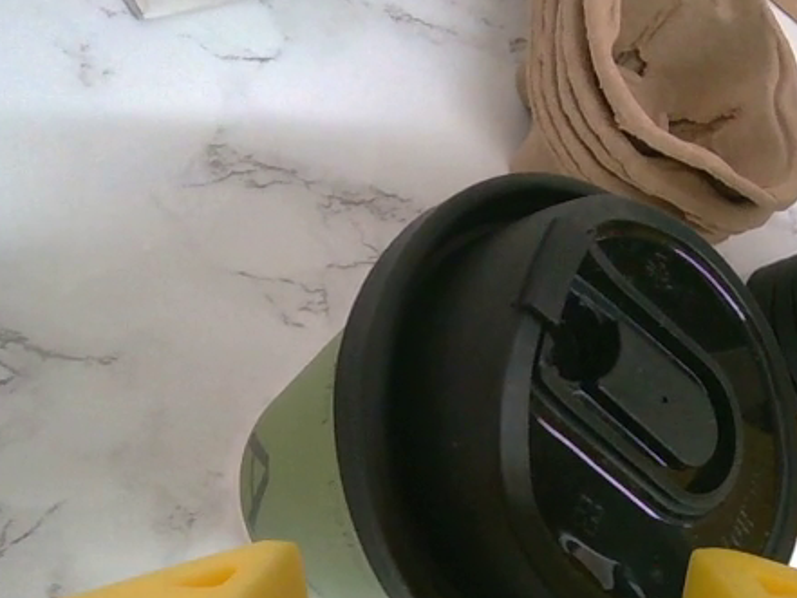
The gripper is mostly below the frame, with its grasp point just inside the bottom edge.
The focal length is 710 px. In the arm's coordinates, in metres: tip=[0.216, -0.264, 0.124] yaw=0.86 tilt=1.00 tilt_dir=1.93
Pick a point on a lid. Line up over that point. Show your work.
Lid: pixel (584, 439)
Where the gripper would land: (498, 582)
Gap right in the image ~ 0.006 m
Gap up in the image ~ 0.019 m
Image right, in the arm's axes = (cos(yaw), sin(yaw)) = (cos(0.86), sin(0.86)) = (0.652, 0.758)
Image up, in the arm's axes = (-sin(yaw), cos(yaw)) = (-0.758, 0.652)
Move = gap right * image right + gap up * image up = 0.006 * (0.652, 0.758) + 0.019 * (-0.758, 0.652) = (-0.010, 0.017) m
Goal = tip + move = (0.216, -0.264) + (-0.010, 0.017) = (0.206, -0.247) m
Length of the move = sqrt((-0.010)**2 + 0.017**2) = 0.01972 m
Lined up to begin with (within 0.02 m)? 0.01972 < 0.02, so yes
